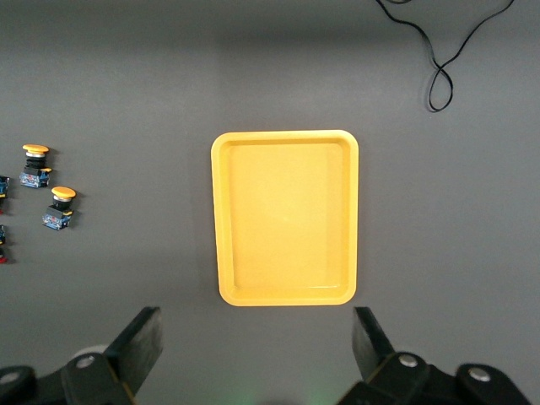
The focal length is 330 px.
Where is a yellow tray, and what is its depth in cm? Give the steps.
Position in the image: (285, 185)
Edges: (285, 132), (285, 305)
Apparent size = 305 − 132 = 173 px
Actual size ≈ 33.3 cm
Depth = focal length × actual size ÷ apparent size = 330 × 33.3 ÷ 173 = 63.5 cm
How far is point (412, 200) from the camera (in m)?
0.623
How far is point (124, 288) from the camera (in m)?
0.672
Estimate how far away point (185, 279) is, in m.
0.665
